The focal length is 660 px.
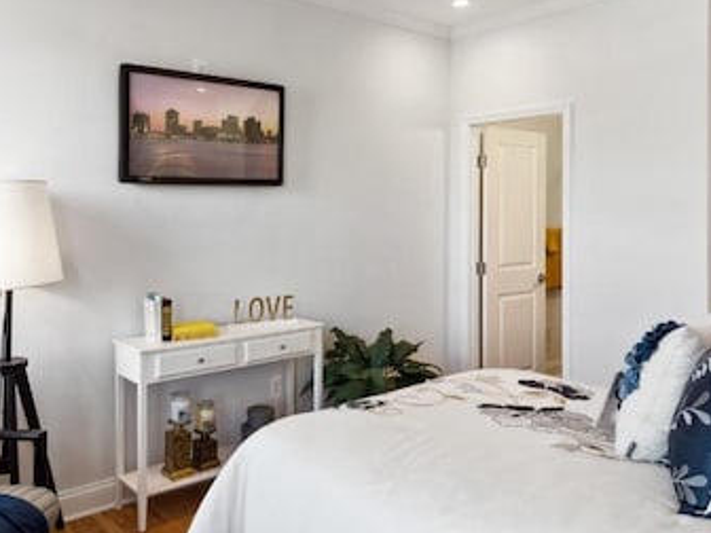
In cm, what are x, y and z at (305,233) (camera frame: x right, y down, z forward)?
(-29, -19, 379)

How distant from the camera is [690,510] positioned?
4.72 ft

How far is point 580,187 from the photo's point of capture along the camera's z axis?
3.84 m

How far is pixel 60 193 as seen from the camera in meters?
2.82

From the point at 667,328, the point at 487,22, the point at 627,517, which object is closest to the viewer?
the point at 627,517

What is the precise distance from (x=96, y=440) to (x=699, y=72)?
341cm

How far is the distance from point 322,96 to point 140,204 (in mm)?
1318

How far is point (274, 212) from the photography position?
11.9 feet

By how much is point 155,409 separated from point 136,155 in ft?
4.07

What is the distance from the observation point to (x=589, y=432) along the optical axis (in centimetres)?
202

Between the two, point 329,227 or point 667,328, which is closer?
point 667,328

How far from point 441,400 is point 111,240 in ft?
5.54

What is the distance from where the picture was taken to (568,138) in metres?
3.87

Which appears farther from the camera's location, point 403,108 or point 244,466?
point 403,108

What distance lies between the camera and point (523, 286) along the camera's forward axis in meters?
4.96

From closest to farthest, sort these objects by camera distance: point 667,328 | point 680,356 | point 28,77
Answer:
point 680,356, point 667,328, point 28,77

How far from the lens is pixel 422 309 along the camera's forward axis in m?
4.47

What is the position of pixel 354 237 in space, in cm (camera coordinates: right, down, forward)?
(-1, -18, 405)

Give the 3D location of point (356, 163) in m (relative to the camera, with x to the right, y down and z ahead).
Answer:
(0.00, -0.63, 4.04)

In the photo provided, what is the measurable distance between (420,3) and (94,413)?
2.93 m

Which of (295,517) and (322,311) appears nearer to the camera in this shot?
(295,517)

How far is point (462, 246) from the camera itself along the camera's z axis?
14.9ft

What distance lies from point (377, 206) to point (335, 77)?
0.84 meters
